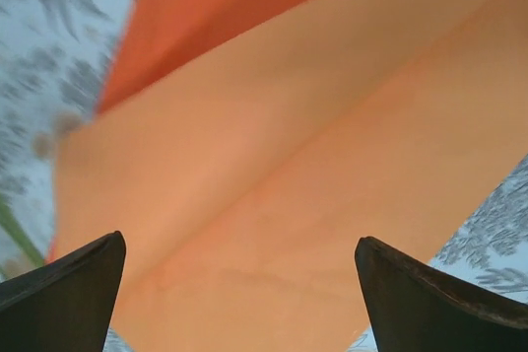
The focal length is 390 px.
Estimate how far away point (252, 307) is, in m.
0.310
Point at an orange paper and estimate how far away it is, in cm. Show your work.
Pixel: (373, 109)
Endpoints: (222, 45), (440, 246)
Size in pixels = √((440 - 222)² + (246 - 45)²) = 297 px
Real size ≈ 19.4 cm
Distance = focal length × real size / size in pixels = 390 × 19.4 / 297 = 25.5 cm
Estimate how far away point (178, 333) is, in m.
0.354
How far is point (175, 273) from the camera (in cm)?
33.9
